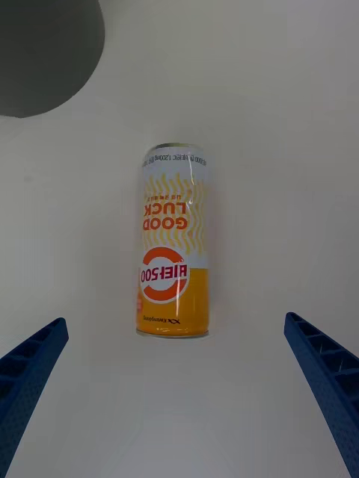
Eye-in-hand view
From end to end, how long is the glossy printed metal can? [meters] Answer: 0.131 metres.
Looking at the glossy printed metal can, how wide is it? [meters] Answer: 0.045 metres.
